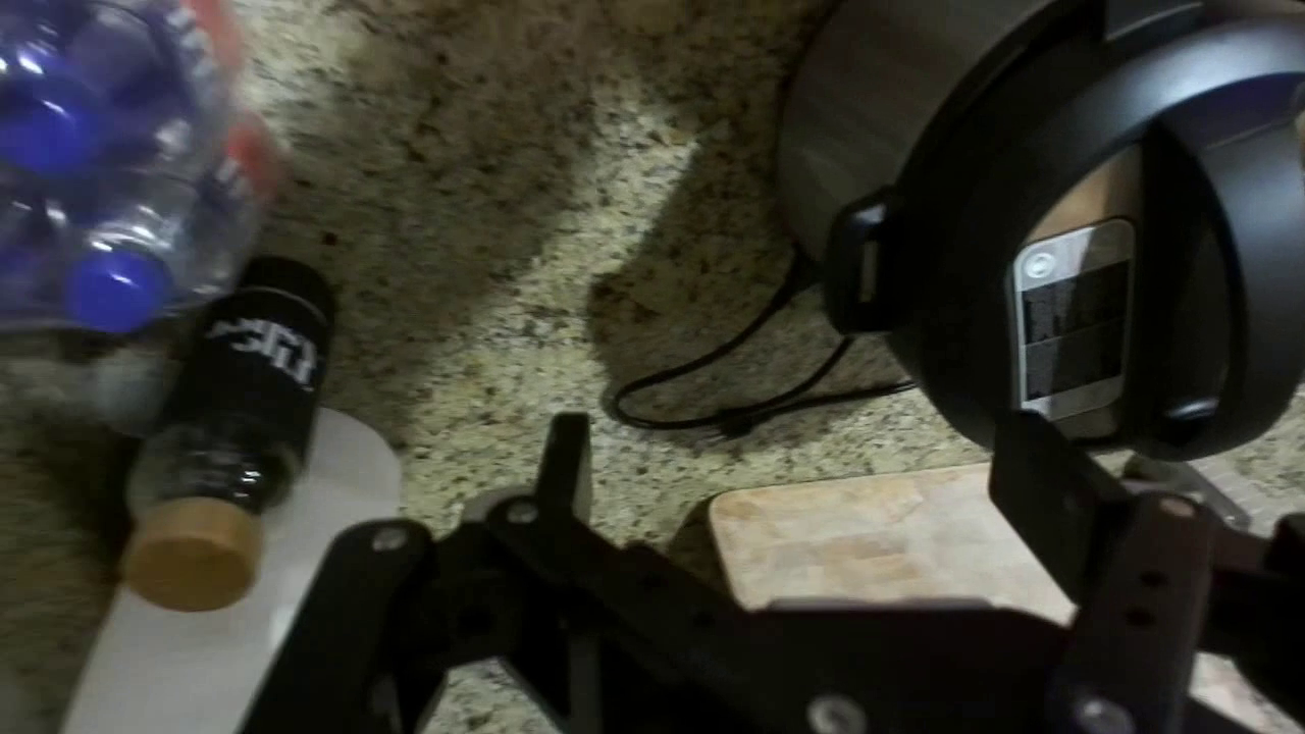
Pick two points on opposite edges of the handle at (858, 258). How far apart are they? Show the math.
True span ≈ 6.3 cm
Opposite edges: (855, 332), (861, 199)
Span in pixels = √((861 - 855)² + (332 - 199)²) = 133 px
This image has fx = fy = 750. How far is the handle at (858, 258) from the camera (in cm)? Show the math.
Distance = focal length · true span / span in pixels = 750 · 6.3 / 133 = 35.5 cm
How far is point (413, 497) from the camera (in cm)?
58.8
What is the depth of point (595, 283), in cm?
51.5
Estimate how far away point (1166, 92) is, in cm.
25.9
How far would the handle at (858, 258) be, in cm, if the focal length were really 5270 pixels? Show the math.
Distance = focal length · true span / span in pixels = 5270 · 6.3 / 133 = 249.6 cm
